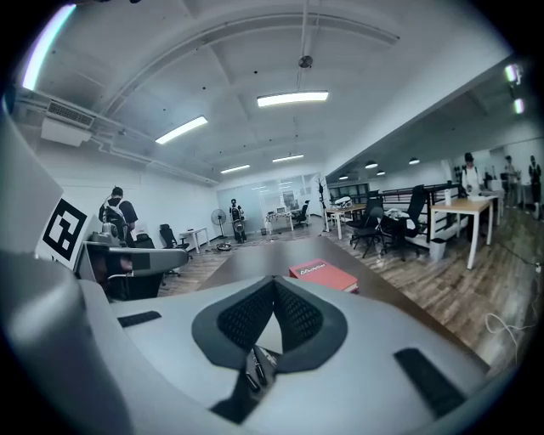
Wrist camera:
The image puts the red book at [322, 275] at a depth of 0.4 metres.
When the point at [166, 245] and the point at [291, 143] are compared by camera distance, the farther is the point at [291, 143].
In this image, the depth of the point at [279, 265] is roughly 0.7 metres.
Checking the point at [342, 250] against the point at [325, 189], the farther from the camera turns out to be the point at [325, 189].
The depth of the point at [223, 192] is 5.7 metres.
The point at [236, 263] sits 0.8 metres from the camera.
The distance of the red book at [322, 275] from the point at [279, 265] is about 0.3 metres.
